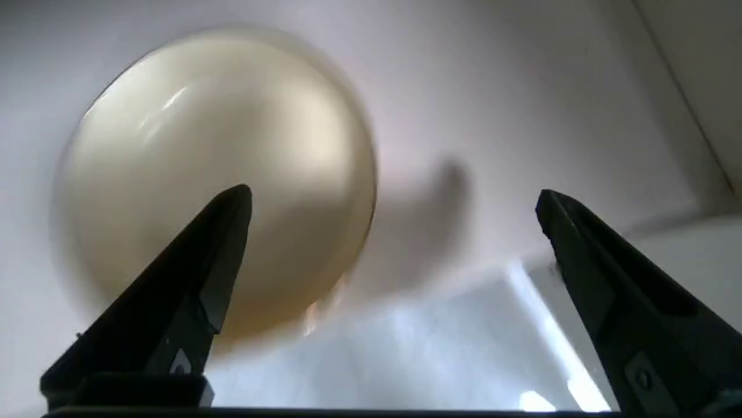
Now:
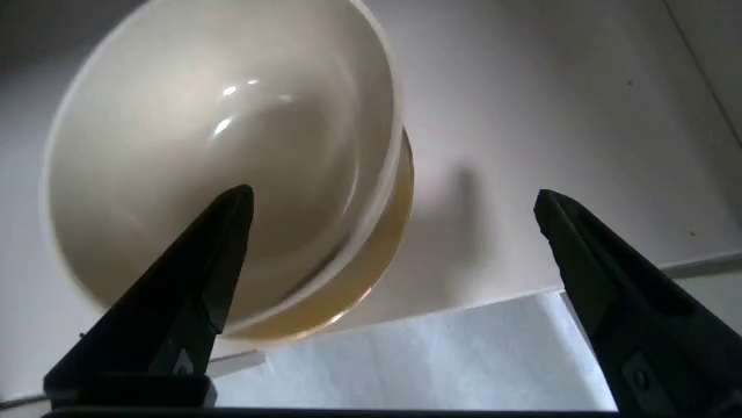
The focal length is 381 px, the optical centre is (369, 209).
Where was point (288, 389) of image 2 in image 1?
[260, 399]
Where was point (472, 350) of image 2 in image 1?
[445, 337]
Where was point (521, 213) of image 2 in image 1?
[498, 201]
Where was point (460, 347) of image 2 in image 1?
[433, 336]
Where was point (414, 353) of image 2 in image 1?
[388, 347]
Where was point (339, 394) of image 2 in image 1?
[314, 397]
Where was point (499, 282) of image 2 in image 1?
[481, 275]
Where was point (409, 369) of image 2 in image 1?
[384, 364]
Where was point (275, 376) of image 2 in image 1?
[245, 387]
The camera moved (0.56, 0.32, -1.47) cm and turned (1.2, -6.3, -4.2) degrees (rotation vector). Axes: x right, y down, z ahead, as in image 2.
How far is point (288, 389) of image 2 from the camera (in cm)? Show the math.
Match in image 1: (260, 399)
Lens distortion: small
Without the rotation = (260, 399) rotated by (-1.2, 6.3, 4.2) degrees = (290, 397)
Parallax in y = 397 - 389 = 8 px, too small to triangulate
Estimated depth ≈ 55.4 cm
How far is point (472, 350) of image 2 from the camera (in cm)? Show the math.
Match in image 1: (445, 337)
Lens distortion: small
Without the rotation = (445, 337) rotated by (-1.2, 6.3, 4.2) degrees = (480, 357)
Parallax in x = 480 - 472 = 8 px, too small to triangulate
Estimated depth ≈ 50.0 cm
